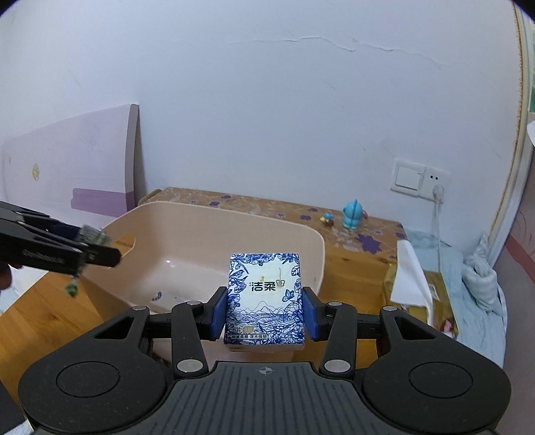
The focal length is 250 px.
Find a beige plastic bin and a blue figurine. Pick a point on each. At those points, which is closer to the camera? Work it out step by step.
Beige plastic bin: at (179, 257), depth ~ 43.3 cm
Blue figurine: at (353, 212), depth ~ 56.0 cm
Depths: 43.3 < 56.0
Closer to the camera: beige plastic bin
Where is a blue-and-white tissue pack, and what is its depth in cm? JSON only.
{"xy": [264, 306], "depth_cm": 12.9}
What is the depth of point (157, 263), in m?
0.425
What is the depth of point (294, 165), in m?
0.651
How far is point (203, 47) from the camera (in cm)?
53.8
